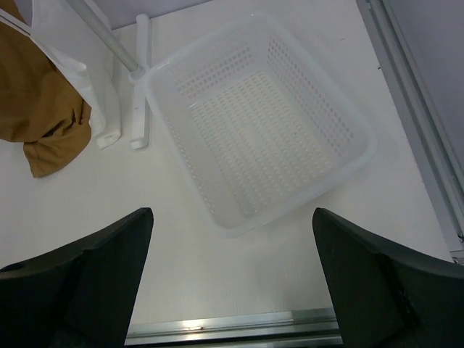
Let's figure out how wide the basket is. I need it in centimetres. Return JSON.
=> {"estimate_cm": 25.9}
camera to the garment distance pls
I need it in centimetres. Return JSON.
=> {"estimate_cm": 63.6}
How far do you reckon the basket at (264, 133) is from the garment at (44, 114), in centimetres? Return JSON.
=> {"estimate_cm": 50.2}
